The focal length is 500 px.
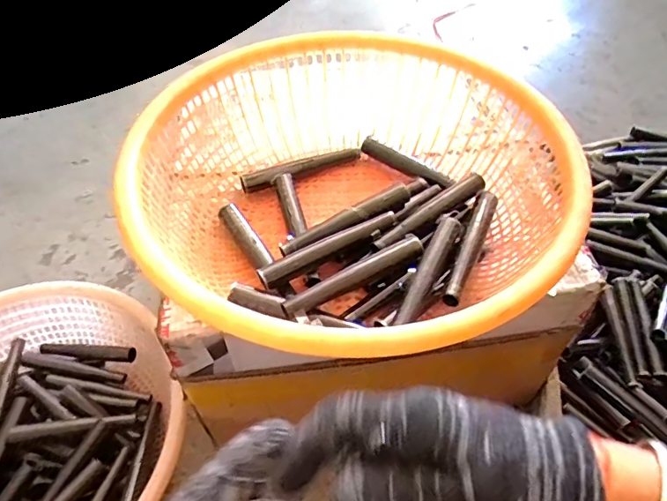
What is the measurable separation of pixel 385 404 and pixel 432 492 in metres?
0.041

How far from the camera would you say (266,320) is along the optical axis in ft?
1.127

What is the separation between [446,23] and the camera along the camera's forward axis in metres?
1.377

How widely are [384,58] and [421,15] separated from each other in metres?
0.982

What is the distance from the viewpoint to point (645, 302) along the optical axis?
748 mm

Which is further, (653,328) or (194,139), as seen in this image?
(653,328)

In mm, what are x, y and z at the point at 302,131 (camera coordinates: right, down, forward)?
(-38, -147, 626)

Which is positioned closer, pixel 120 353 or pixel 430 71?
pixel 430 71

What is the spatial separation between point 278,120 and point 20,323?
1.587 ft

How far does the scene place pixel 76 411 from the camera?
26.46 inches

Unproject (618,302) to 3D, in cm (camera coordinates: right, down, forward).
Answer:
(41.8, 7.7, 74.0)

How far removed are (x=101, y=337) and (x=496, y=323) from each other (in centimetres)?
61.9

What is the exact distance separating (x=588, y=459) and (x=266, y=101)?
49.6 cm

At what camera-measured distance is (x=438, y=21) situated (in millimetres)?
1385

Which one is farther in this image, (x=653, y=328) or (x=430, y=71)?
(x=653, y=328)

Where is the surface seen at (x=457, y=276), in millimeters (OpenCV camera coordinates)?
(112, 23, 452)

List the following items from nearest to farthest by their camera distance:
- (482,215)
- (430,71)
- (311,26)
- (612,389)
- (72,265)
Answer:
(482,215)
(430,71)
(612,389)
(72,265)
(311,26)

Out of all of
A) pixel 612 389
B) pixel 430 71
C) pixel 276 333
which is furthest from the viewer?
pixel 612 389

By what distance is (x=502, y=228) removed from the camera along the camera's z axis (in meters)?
0.522

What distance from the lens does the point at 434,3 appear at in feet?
4.682

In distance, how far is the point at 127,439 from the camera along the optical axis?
0.666 meters

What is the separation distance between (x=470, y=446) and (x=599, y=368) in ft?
2.001

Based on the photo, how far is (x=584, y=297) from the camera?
20.12 inches
